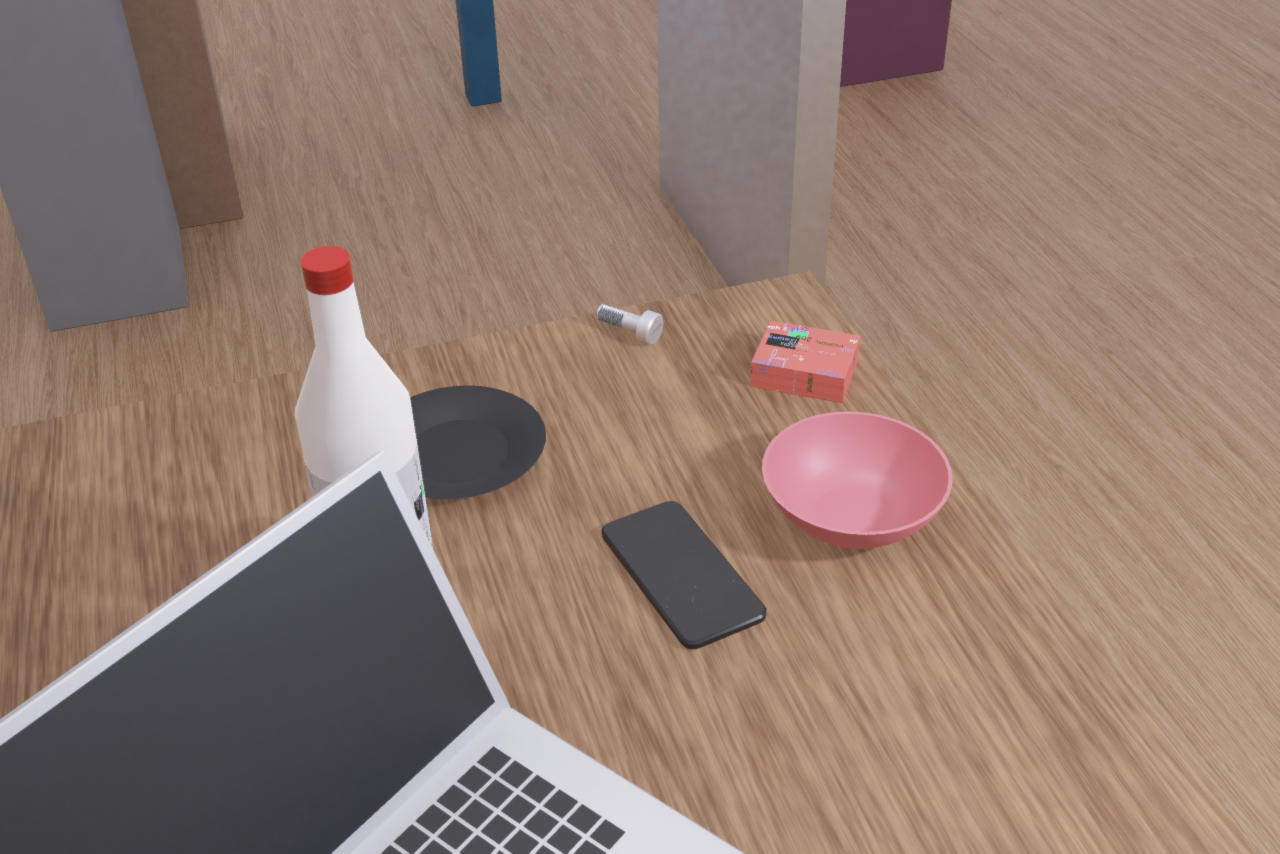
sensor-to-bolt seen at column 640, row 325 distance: 129.1 cm
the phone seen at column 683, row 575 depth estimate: 106.2 cm
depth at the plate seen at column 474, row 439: 119.9 cm
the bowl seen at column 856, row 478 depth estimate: 114.9 cm
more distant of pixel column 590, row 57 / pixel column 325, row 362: Pixel column 590, row 57
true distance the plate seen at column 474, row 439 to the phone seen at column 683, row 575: 24.3 cm
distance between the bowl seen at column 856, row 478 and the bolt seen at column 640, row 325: 26.2 cm
